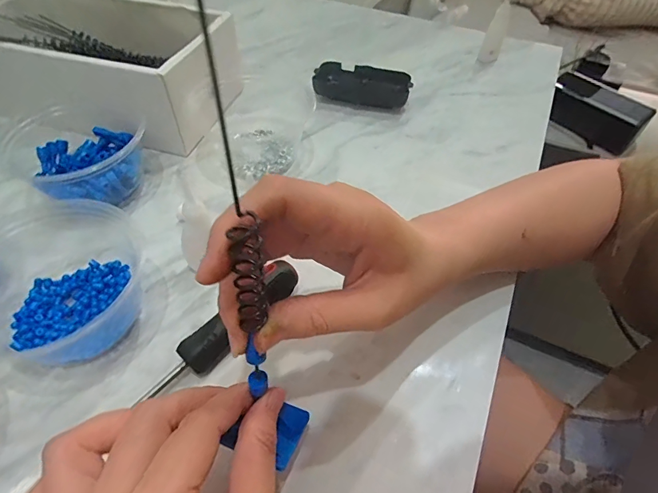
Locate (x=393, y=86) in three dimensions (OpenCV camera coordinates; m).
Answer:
(0.074, -0.183, 0.456)

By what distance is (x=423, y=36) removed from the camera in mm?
572

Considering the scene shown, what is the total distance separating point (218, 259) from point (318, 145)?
29.4 centimetres

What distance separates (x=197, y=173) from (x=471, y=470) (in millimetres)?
333

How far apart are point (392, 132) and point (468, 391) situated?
279 millimetres

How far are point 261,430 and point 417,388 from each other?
0.390ft

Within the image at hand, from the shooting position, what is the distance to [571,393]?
0.87 meters

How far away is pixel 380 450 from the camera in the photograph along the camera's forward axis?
0.791 feet

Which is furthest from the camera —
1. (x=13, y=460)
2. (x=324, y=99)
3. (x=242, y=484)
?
(x=324, y=99)

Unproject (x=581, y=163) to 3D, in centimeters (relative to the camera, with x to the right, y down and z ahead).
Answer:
(20.7, -6.8, 32.7)

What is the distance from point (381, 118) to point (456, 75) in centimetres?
13.6

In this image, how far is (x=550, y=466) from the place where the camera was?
341 mm

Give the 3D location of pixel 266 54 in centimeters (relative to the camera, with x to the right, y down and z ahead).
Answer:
(-8.2, -25.6, 52.9)

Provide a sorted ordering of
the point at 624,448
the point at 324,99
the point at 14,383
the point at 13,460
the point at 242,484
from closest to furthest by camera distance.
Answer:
the point at 242,484, the point at 13,460, the point at 14,383, the point at 624,448, the point at 324,99

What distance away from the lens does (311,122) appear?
443 millimetres

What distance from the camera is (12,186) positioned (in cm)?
36.4

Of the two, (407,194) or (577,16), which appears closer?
(407,194)

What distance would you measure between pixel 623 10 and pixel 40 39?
121.2 centimetres

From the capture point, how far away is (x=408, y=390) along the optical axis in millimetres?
262

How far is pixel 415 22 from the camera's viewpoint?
61.0cm

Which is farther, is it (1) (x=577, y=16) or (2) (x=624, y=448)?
(1) (x=577, y=16)

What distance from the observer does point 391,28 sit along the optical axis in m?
0.59

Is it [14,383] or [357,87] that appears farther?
[357,87]
